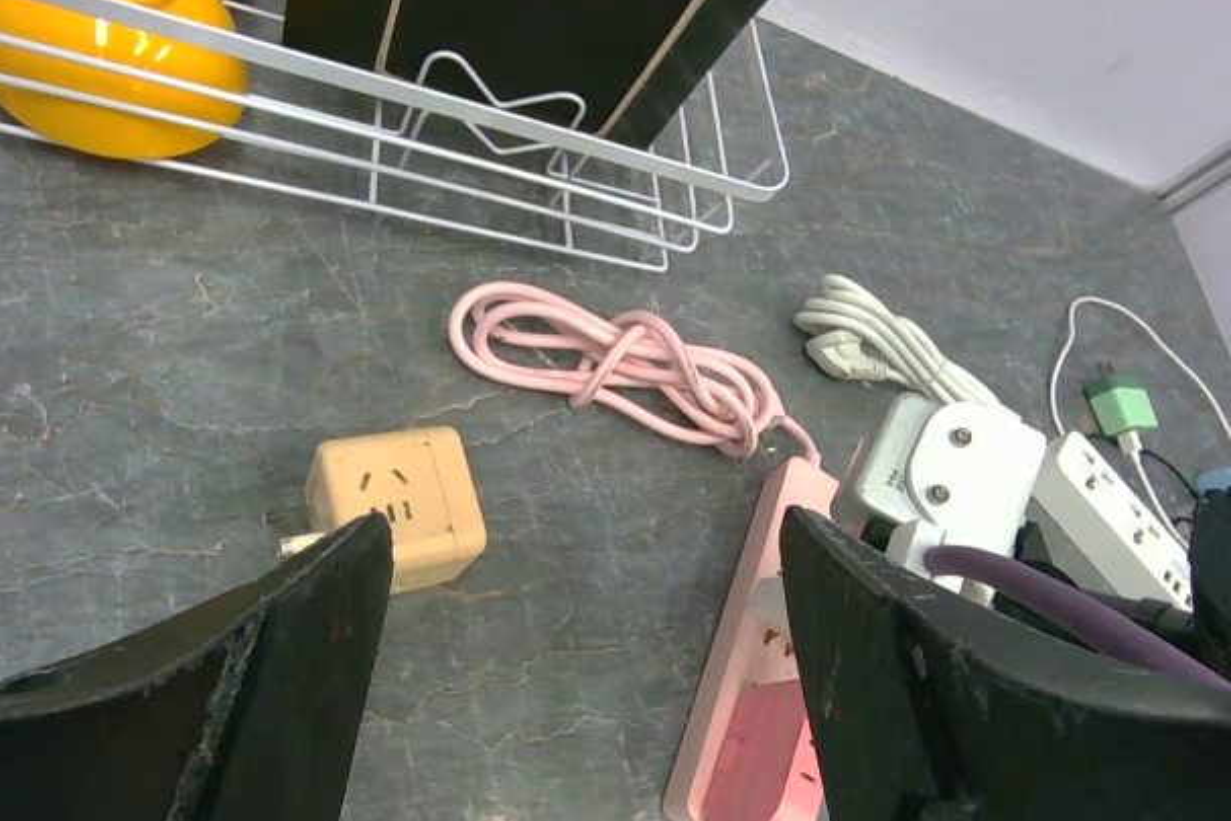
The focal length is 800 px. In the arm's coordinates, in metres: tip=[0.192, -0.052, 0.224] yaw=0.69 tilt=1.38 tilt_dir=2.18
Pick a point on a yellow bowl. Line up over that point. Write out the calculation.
Yellow bowl: at (116, 45)
Going straight down, the gripper lands at: (370, 704)
Gap right in the image ~ -0.148 m
Gap up in the image ~ 0.239 m
Image right, in the arm's axes = (cos(yaw), sin(yaw)) = (cos(0.69), sin(0.69)) = (0.771, 0.637)
Image up, in the arm's axes = (-sin(yaw), cos(yaw)) = (-0.637, 0.771)
Move = gap right * image right + gap up * image up = -0.148 * (0.771, 0.637) + 0.239 * (-0.637, 0.771) = (-0.266, 0.090) m
New position = tip + move = (0.192, -0.052) + (-0.266, 0.090) = (-0.074, 0.038) m
Length of the move = sqrt((-0.266)**2 + 0.090**2) = 0.281 m
Lined up before the move (within 0.02 m)? 0.281 >= 0.02, so no
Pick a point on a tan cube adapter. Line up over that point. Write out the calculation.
Tan cube adapter: at (408, 477)
Going straight down, the gripper lands at: (370, 704)
Gap right in the image ~ -0.005 m (measured in the arm's xy plane; from this camera angle, the point appears right of the landing spot)
Gap up in the image ~ 0.077 m
Image right, in the arm's axes = (cos(yaw), sin(yaw)) = (cos(0.69), sin(0.69)) = (0.771, 0.637)
Image up, in the arm's axes = (-sin(yaw), cos(yaw)) = (-0.637, 0.771)
Move = gap right * image right + gap up * image up = -0.005 * (0.771, 0.637) + 0.077 * (-0.637, 0.771) = (-0.053, 0.056) m
New position = tip + move = (0.192, -0.052) + (-0.053, 0.056) = (0.139, 0.004) m
Length of the move = sqrt((-0.053)**2 + 0.056**2) = 0.077 m
Lined up before the move (within 0.02 m)? 0.077 >= 0.02, so no
